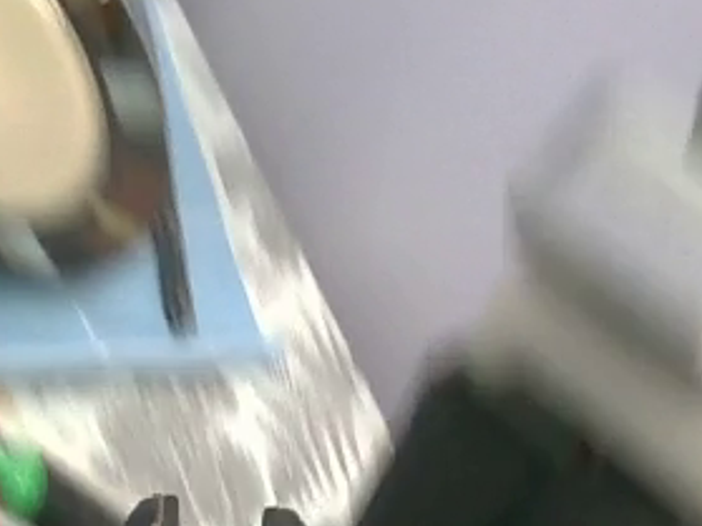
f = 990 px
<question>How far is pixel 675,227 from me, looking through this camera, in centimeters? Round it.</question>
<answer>14</answer>
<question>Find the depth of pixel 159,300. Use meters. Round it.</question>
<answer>0.47</answer>
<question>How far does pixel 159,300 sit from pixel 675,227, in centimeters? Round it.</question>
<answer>35</answer>
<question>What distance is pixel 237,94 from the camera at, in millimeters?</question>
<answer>669</answer>
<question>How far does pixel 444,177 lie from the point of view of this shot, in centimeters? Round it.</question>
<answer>64</answer>
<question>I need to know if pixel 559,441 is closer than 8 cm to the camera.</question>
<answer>Nope.</answer>
